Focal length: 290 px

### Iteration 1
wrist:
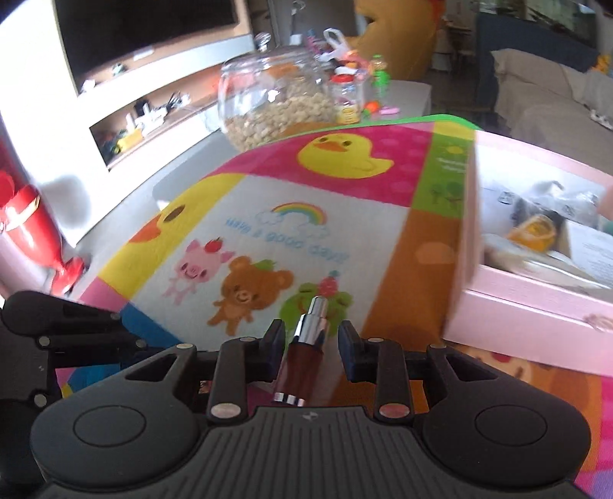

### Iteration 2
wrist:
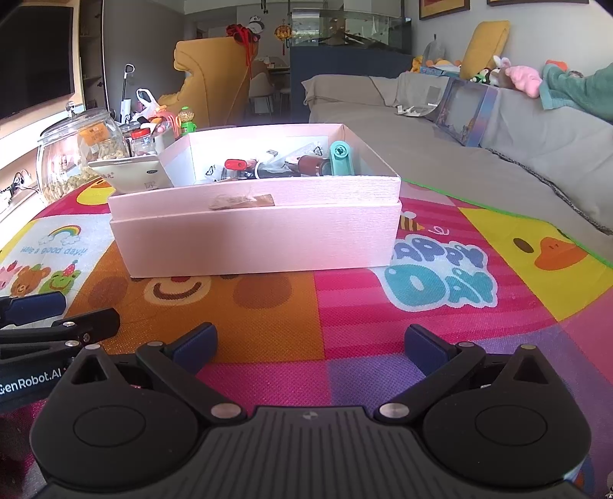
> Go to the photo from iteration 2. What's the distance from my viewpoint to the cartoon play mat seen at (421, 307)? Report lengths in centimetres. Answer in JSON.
{"value_cm": 17.4}
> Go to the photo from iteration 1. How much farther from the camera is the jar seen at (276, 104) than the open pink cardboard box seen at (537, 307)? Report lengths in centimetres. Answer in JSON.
{"value_cm": 43.7}
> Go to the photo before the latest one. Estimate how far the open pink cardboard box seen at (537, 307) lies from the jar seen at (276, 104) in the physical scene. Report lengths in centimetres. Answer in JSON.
{"value_cm": 59.5}
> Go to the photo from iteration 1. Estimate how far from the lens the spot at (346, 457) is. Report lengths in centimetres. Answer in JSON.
{"value_cm": 4.3}
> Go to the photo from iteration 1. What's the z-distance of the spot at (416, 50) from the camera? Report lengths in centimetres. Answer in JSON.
{"value_cm": 147.0}
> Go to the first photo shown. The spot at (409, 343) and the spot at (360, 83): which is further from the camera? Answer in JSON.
{"value": "spot at (360, 83)"}
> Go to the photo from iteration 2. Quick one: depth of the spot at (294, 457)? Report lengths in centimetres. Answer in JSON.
{"value_cm": 4.2}
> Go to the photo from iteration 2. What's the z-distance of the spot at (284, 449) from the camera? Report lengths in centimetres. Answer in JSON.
{"value_cm": 4.4}
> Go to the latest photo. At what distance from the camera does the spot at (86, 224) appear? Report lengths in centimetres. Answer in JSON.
{"value_cm": 26.6}
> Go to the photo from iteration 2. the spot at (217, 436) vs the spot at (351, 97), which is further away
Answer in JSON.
{"value": "spot at (351, 97)"}
